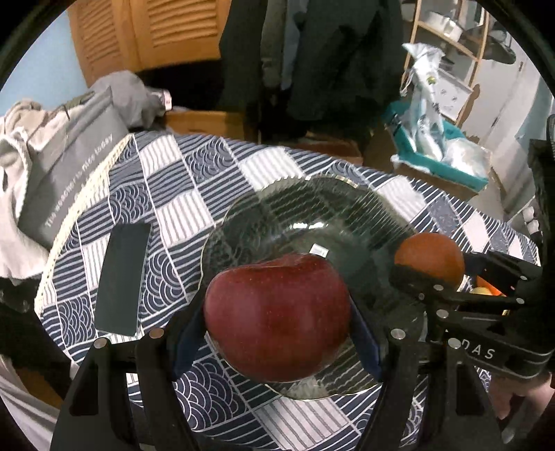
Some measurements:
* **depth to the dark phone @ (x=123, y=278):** 8.7 inches
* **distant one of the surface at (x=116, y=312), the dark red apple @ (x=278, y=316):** the surface at (x=116, y=312)
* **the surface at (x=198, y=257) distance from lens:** 9.9 inches
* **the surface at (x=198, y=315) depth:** 3.4 inches
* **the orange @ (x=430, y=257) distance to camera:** 4.7 inches
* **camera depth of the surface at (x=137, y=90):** 17.1 inches
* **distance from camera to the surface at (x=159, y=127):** 25.5 inches
